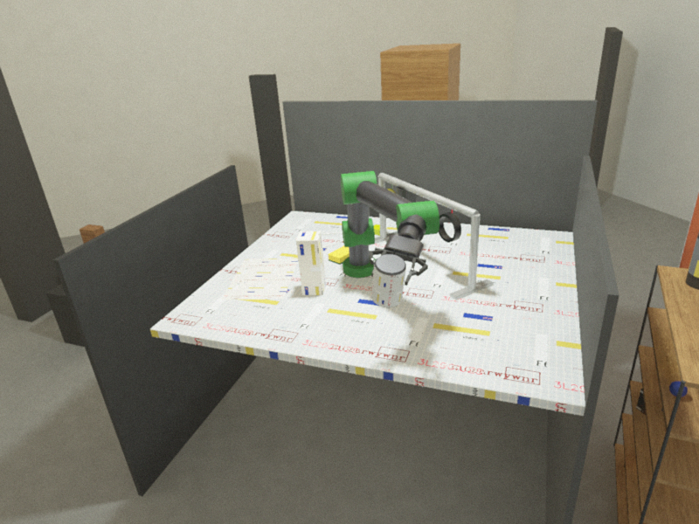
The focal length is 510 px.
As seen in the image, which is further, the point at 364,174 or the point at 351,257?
the point at 351,257

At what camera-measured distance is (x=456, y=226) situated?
62.06 inches

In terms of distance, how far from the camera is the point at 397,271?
1.14 metres

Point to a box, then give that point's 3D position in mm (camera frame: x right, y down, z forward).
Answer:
(311, 263), at (-121, 4, 1612)

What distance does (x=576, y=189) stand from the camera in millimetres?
1952

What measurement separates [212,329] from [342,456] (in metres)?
0.94

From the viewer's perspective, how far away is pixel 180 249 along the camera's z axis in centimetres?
207.0

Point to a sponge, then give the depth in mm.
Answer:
(338, 255), 1853 mm

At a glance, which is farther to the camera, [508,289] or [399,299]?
[508,289]

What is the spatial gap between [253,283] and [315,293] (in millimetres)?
247

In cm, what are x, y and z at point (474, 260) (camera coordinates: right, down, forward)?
(38.5, -0.4, 156.7)

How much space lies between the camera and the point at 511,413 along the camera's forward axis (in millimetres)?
2283

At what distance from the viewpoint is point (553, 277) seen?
167.5 cm

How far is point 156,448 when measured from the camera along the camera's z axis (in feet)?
6.75

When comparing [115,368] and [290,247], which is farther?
[290,247]

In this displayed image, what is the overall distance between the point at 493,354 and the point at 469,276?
330 millimetres

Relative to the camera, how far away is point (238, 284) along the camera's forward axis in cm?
176.4

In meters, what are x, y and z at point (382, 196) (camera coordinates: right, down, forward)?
(0.094, -0.190, 1.458)

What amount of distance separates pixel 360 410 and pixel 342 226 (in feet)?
3.40
